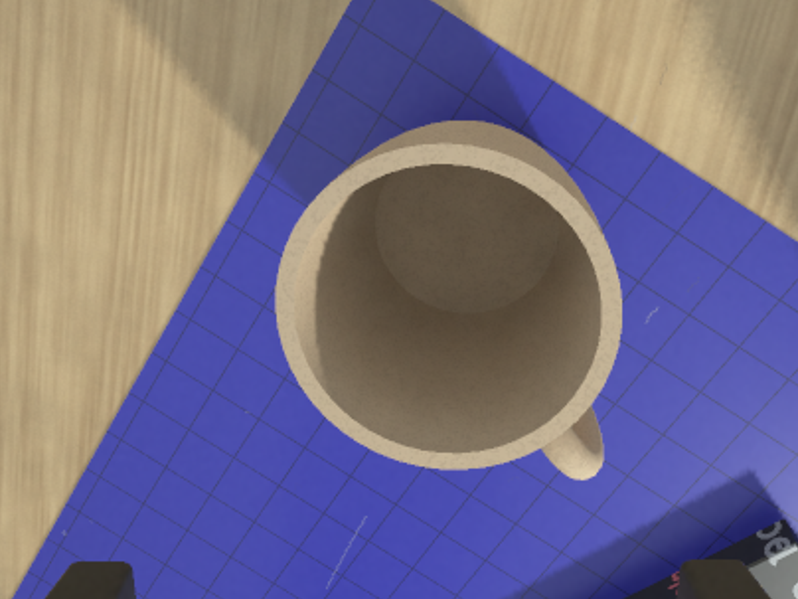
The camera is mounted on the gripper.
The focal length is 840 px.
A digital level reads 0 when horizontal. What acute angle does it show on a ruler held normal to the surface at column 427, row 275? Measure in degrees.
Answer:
about 90 deg
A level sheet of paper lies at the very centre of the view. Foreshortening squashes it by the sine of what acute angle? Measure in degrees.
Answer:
about 68 deg
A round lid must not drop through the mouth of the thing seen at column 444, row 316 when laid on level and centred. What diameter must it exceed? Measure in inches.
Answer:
about 2.9 inches
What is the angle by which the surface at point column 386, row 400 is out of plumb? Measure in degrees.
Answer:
about 2 deg
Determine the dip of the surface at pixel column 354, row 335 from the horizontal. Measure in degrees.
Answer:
about 86 deg
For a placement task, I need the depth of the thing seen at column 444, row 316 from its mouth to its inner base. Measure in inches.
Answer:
about 3.2 inches
